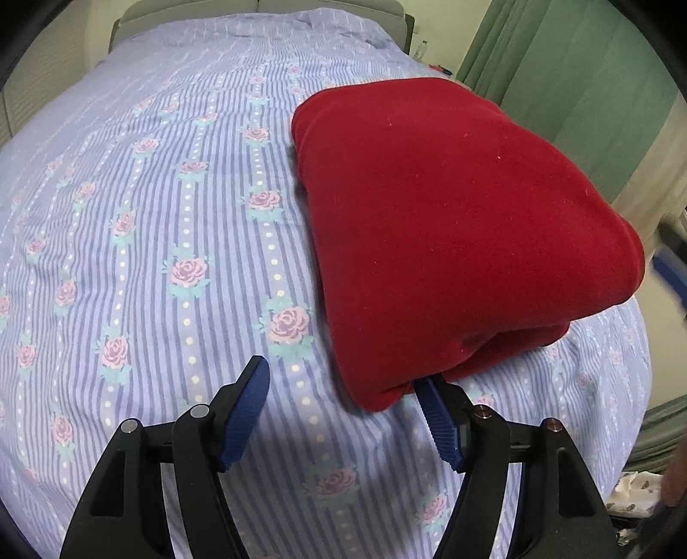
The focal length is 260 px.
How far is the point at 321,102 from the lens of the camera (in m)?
0.151

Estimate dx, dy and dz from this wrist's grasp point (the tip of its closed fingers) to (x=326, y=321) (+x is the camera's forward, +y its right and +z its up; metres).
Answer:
(0.003, -0.006, 0.020)

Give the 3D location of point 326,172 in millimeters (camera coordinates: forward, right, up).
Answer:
(127, -6, 62)

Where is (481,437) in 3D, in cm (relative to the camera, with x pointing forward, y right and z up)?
(6.2, 4.2, -4.3)

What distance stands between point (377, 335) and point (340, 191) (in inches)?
2.67

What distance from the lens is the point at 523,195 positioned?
0.237ft

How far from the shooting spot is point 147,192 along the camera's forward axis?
0.458 ft

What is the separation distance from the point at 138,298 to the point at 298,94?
28.3cm

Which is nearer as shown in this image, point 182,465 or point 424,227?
point 182,465

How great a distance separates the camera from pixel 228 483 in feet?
0.279

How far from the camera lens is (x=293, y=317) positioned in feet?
0.433

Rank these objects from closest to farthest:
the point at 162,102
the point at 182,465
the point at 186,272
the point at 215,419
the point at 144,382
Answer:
the point at 182,465 → the point at 215,419 → the point at 144,382 → the point at 186,272 → the point at 162,102

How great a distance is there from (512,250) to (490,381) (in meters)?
0.105

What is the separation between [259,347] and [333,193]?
0.268 feet

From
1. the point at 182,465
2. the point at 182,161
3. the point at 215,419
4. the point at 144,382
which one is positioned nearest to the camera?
the point at 182,465

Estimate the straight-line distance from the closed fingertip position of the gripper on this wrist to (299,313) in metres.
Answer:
0.032

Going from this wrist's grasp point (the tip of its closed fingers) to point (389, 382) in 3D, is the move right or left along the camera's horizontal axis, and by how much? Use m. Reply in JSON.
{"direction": "right", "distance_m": 0.019}

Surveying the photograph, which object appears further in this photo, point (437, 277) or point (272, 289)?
point (272, 289)

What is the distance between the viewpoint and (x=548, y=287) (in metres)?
0.065

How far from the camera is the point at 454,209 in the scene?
8.4 centimetres

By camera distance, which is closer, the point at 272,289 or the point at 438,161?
the point at 438,161

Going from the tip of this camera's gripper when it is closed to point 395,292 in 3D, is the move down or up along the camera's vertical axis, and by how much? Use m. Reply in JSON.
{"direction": "up", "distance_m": 0.035}

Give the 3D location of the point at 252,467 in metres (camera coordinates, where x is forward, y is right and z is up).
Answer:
(0.092, -0.037, -0.075)

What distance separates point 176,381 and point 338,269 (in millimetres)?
93

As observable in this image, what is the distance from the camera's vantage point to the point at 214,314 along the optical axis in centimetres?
12.2

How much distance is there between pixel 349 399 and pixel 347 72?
1.547 ft

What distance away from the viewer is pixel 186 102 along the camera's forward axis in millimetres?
203
